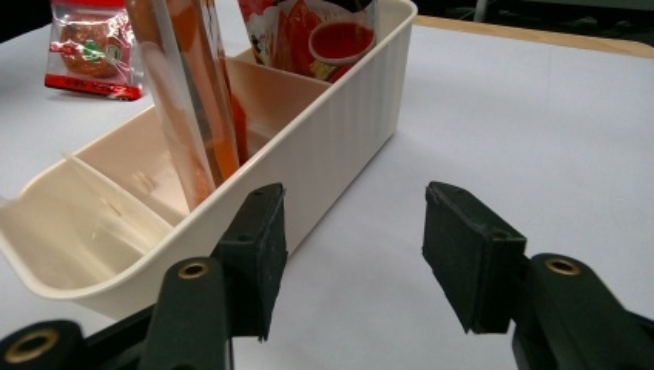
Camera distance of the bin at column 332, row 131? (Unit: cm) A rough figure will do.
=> 17 cm
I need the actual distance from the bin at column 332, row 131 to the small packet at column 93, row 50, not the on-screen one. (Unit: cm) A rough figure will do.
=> 33 cm
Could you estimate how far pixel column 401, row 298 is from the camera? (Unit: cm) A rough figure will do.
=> 18 cm
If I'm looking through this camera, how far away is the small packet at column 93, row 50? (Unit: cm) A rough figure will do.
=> 35 cm
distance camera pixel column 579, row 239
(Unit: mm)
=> 192 mm
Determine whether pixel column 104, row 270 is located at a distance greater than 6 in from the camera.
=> yes
